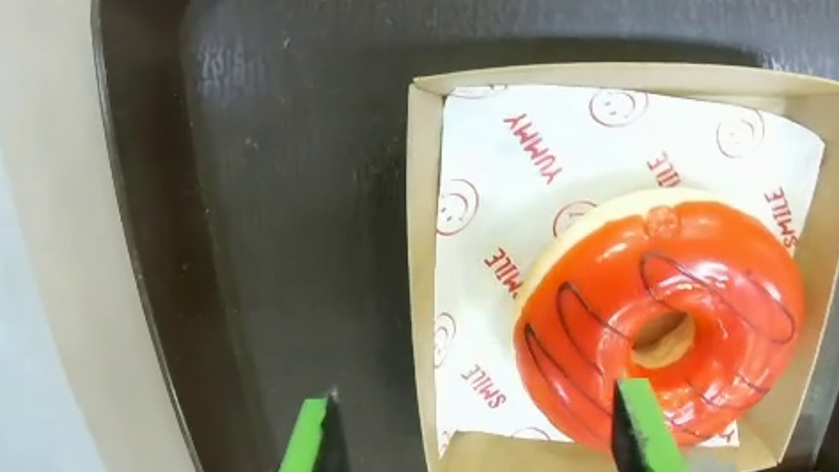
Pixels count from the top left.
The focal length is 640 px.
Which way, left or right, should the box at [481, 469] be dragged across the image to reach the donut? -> right
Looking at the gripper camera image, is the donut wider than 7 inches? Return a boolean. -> false
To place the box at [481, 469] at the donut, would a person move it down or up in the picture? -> up
